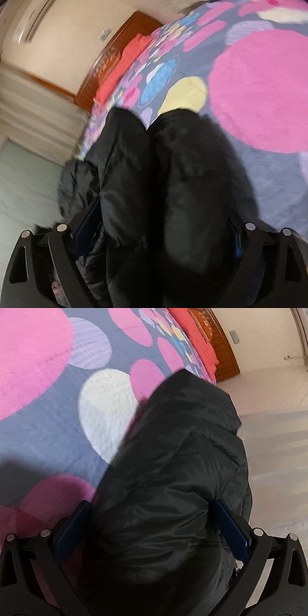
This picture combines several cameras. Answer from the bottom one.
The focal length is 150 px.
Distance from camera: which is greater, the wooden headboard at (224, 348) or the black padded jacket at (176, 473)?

wooden headboard

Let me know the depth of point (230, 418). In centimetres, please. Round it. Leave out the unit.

14

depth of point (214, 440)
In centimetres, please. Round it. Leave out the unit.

12

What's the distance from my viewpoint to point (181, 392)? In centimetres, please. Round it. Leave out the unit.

13

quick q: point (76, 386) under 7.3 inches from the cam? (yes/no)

yes

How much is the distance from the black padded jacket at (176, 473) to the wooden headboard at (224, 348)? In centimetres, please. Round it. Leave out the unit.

178

